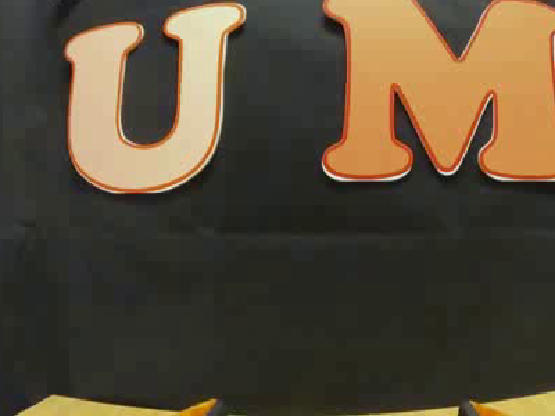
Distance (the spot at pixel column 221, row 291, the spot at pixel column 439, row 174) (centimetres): 38
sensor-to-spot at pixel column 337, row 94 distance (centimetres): 65
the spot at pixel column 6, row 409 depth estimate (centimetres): 70
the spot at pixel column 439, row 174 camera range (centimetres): 62
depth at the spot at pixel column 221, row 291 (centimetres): 66
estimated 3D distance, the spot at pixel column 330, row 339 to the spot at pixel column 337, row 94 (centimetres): 42
